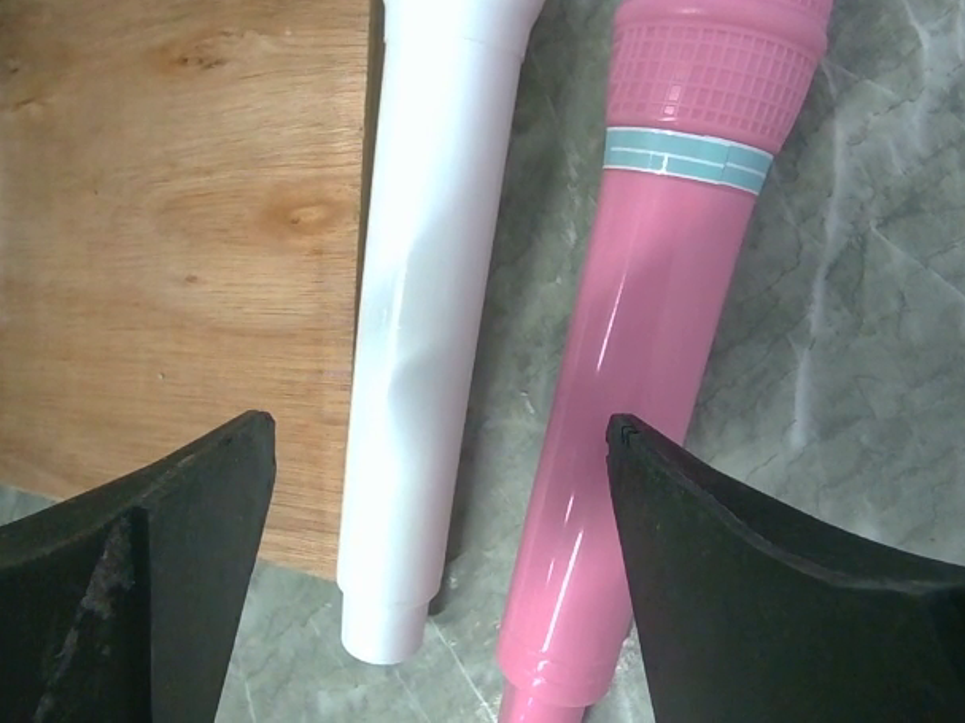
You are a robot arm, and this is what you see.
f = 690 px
Put a dot at the midpoint of the white tube at <463, 7> and the pink microphone at <720, 19>: is the white tube at <463, 7> to the dot's right or left? Left
To make the centring error on the pink microphone at <720, 19> worse, should the camera be rotated left or right? Left
